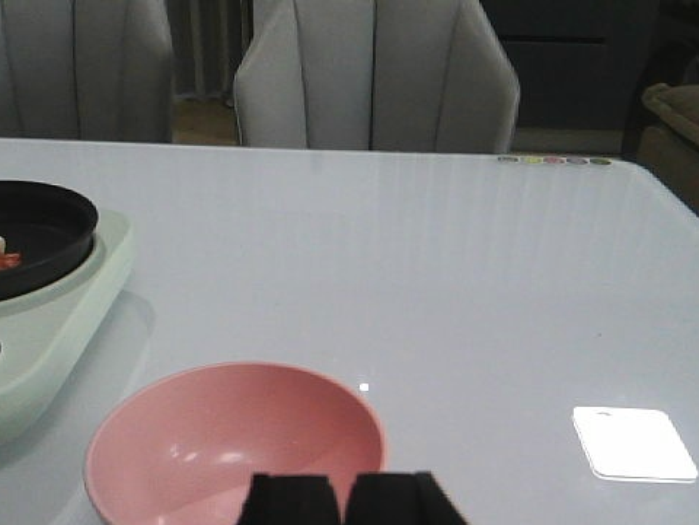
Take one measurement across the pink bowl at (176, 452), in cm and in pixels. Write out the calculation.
Actual span: about 13.3 cm
Opposite edges: (105, 523), (352, 391)
Apparent span = sqrt((352 - 105)^2 + (523 - 391)^2) = 280 px
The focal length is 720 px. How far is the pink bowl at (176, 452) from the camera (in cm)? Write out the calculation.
Depth = focal length * actual span / apparent span = 720 * 13.3 / 280 = 34.2 cm
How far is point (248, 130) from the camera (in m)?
1.226
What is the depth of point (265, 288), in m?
0.588
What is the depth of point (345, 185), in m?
0.803
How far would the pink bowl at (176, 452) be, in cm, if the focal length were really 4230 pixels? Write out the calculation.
Depth = focal length * actual span / apparent span = 4230 * 13.3 / 280 = 200.9 cm
